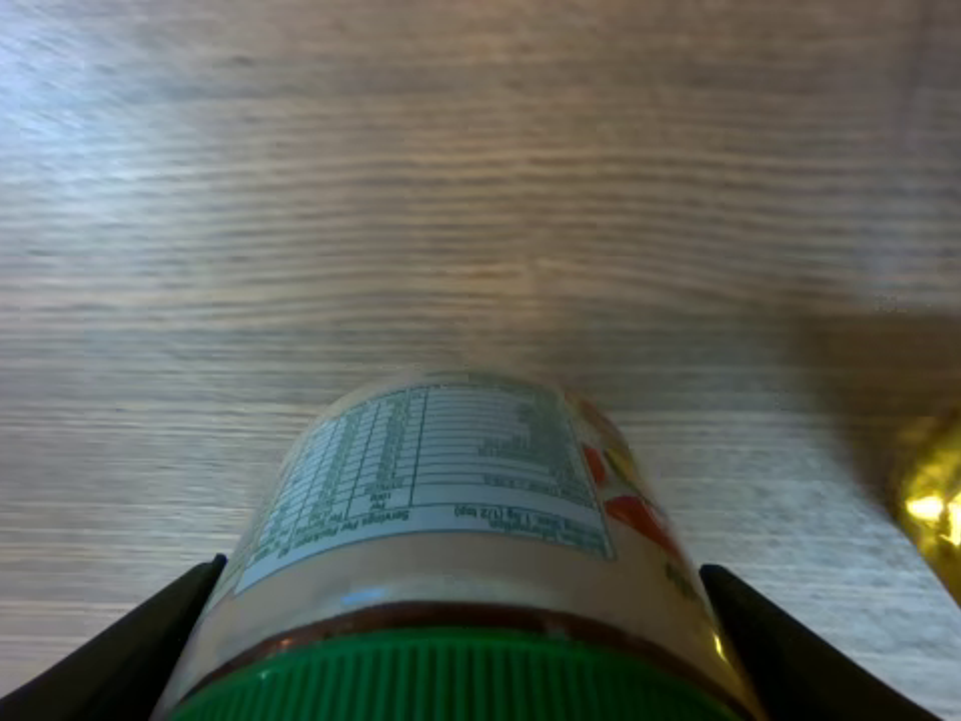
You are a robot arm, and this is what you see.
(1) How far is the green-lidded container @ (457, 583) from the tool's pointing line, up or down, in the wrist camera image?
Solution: Up by 1.1in.
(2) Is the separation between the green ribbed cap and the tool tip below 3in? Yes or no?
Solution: Yes.
